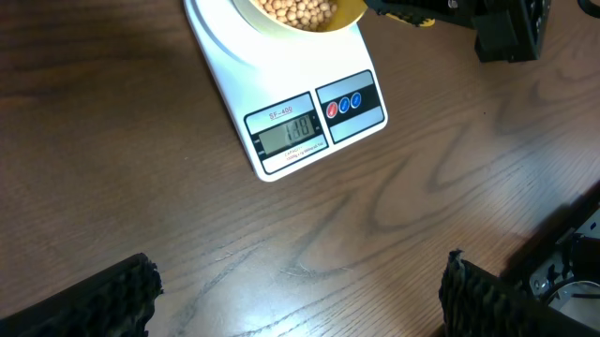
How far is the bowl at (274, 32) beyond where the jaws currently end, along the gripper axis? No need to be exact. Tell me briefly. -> Around 17 centimeters to go.
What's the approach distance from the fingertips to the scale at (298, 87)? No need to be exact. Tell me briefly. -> That'd be 21 centimeters.
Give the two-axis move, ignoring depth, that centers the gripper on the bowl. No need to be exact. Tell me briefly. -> Just 2 centimeters left and 6 centimeters up.
